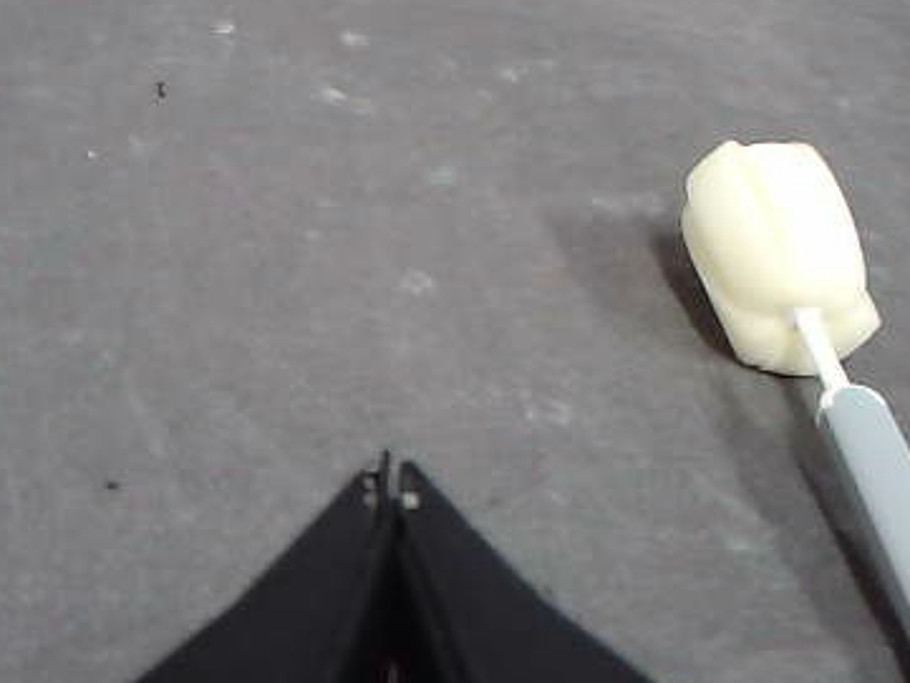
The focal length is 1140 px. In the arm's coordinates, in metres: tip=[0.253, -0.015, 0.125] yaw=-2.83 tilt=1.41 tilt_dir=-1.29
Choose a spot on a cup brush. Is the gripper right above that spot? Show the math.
Cup brush: pixel (888, 522)
Where the gripper would land: below the image
Offset right in the image ≈ 0.145 m
Offset up in the image ≈ 0.123 m
Image right, in the arm's axes = (cos(yaw), sin(yaw)) = (cos(-2.83), sin(-2.83)) = (-0.952, -0.307)
Image up, in the arm's axes = (-sin(yaw), cos(yaw)) = (0.307, -0.952)
Move = offset right * image right + offset up * image up = 0.145 * (-0.952, -0.307) + 0.123 * (0.307, -0.952) = (-0.100, -0.162) m
Goal = tip + move = (0.253, -0.015) + (-0.100, -0.162) = (0.153, -0.177) m
Length of the move = sqrt((-0.100)^2 + (-0.162)^2) = 0.190 m
Lined up (within 0.02 m)? 0.190 >= 0.02, so no
